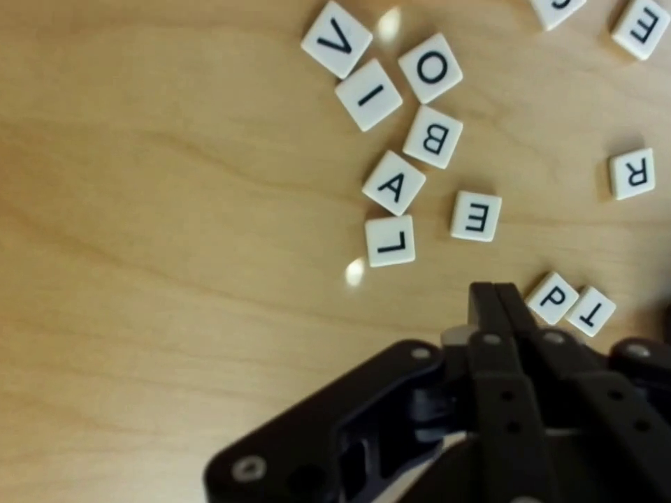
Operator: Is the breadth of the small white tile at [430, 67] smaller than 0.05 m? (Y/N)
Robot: Y
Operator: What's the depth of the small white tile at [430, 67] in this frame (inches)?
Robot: about 7.3 in
